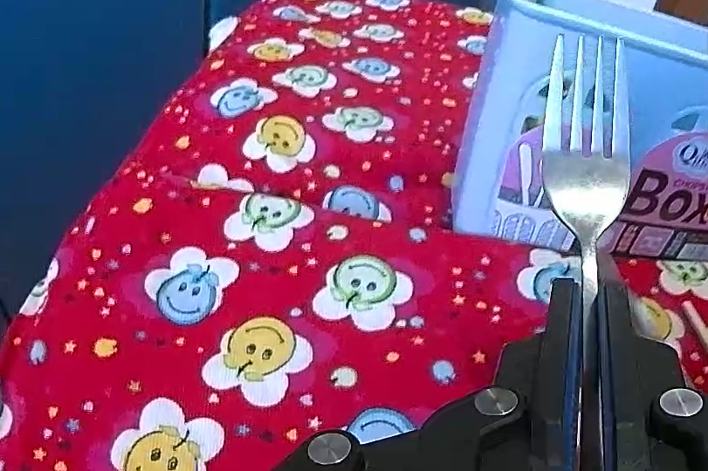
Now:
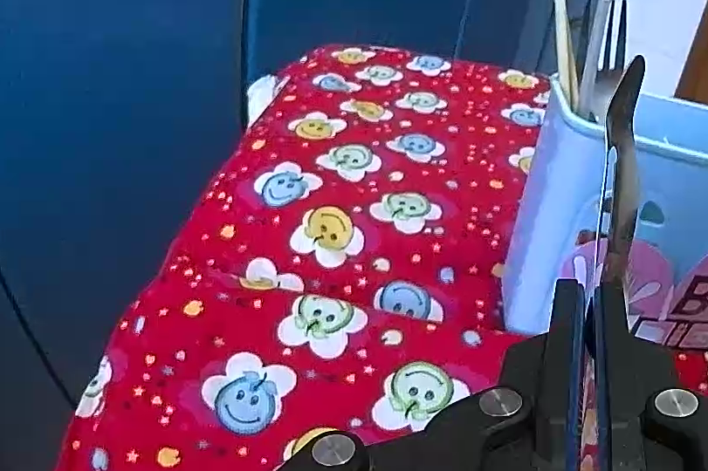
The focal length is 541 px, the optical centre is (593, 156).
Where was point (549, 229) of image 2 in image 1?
[495, 120]
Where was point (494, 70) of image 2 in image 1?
[452, 7]
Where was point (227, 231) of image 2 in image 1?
[182, 142]
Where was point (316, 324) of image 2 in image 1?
[262, 220]
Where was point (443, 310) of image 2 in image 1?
[391, 212]
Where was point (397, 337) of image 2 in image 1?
[343, 233]
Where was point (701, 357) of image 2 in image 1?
[652, 264]
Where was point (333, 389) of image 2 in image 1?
[275, 280]
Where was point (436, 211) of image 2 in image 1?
[388, 123]
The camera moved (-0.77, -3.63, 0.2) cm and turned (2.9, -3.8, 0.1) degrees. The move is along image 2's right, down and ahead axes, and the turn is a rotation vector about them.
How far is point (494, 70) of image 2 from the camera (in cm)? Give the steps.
Match in image 1: (452, 7)
Lens distortion: too large to triangulate
Depth by eye ≈ 51.5 cm
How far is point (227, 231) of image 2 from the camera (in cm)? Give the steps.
Match in image 1: (182, 142)
Lens distortion: too large to triangulate
Depth by eye ≈ 24.2 cm
